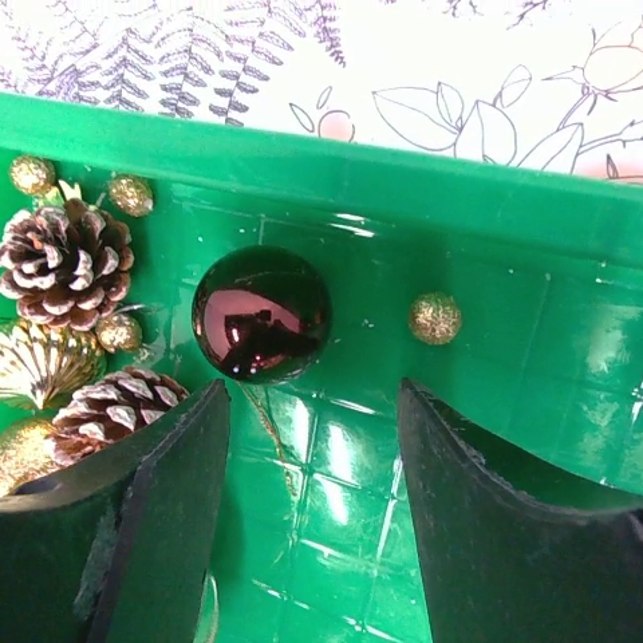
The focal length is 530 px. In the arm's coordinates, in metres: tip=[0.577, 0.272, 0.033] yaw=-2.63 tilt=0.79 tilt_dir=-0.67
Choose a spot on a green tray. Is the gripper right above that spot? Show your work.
Green tray: pixel (525, 221)
Going straight down, the gripper lands at: (324, 385)
Gap right in the image: about 0.054 m
Gap up in the image: about 0.045 m
Image right, in the arm's axes = (cos(yaw), sin(yaw)) = (cos(-2.63), sin(-2.63)) = (-0.872, -0.490)
Image up, in the arm's axes = (-sin(yaw), cos(yaw)) = (0.490, -0.872)
Move = gap right * image right + gap up * image up = 0.054 * (-0.872, -0.490) + 0.045 * (0.490, -0.872) = (-0.025, -0.066) m
New position = tip + move = (0.577, 0.272) + (-0.025, -0.066) = (0.552, 0.206) m
Distance to move = sqrt((-0.025)^2 + (-0.066)^2) = 0.071 m
Lined up (within 0.02 m)? 0.071 >= 0.02, so no
